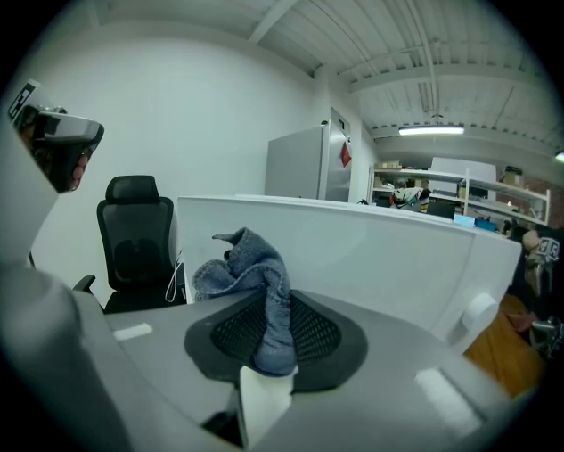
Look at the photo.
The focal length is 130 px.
Range to the cloth near [277, 313]? No need to be exact. -> 10 cm
Let me know the depth of the spot at [388, 193]. No need to be exact. -> 256 cm
Which lies at the greater depth: the spot at [173, 190] or the spot at [197, 234]? -> the spot at [173, 190]
How far would I have to move to get from the cloth near [277, 313] to the spot at [197, 234] in a straight line? No need to be exact. -> 15 cm
What's the z-distance of the spot at [168, 167] from the camera? No need to be exact. -> 72 cm
Can you see whether the spot at [388, 173] or the spot at [241, 215] is farther from the camera? -> the spot at [388, 173]
From the spot at [241, 215], how far is the spot at [343, 187]? No need to be exact. -> 101 cm
